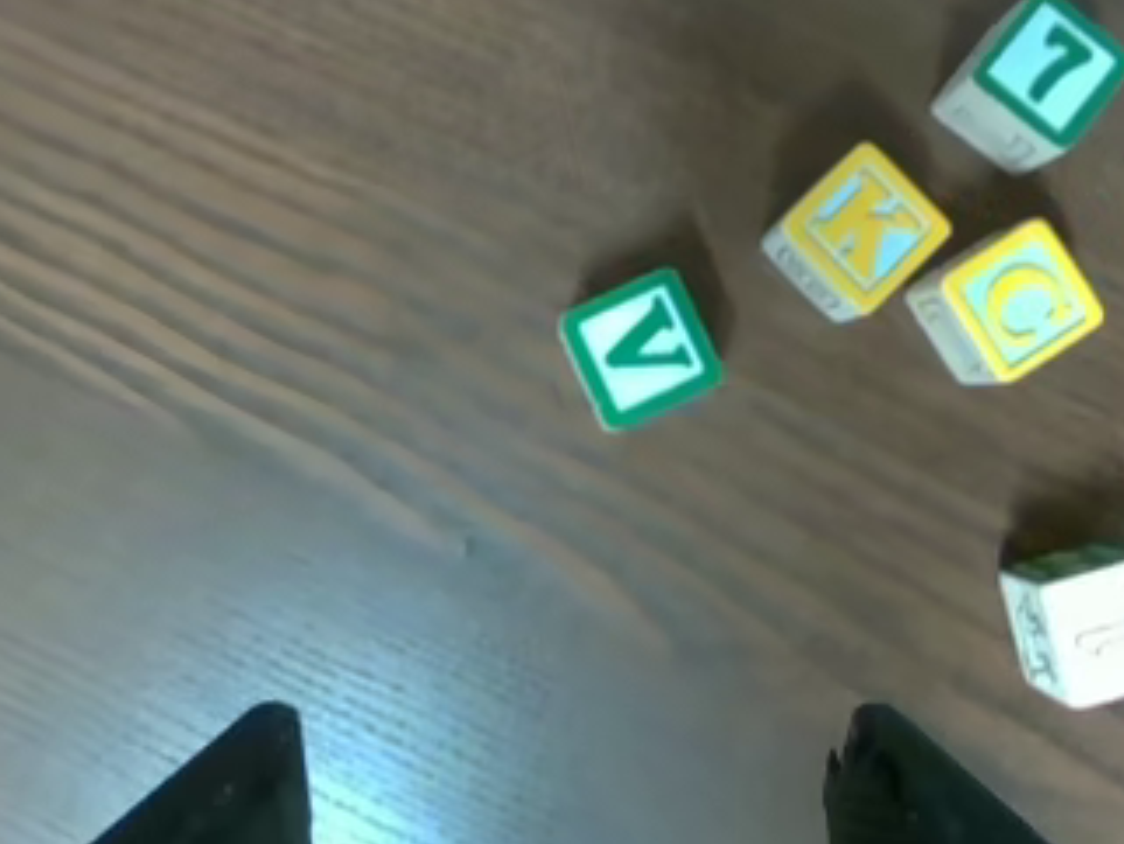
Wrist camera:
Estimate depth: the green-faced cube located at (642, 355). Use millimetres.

267 mm.

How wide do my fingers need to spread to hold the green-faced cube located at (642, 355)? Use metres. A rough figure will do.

Looks like 0.03 m.

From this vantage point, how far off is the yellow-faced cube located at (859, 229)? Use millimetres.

Its depth is about 268 mm.

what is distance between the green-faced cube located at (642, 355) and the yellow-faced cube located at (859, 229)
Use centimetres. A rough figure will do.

Best guess: 6 cm.

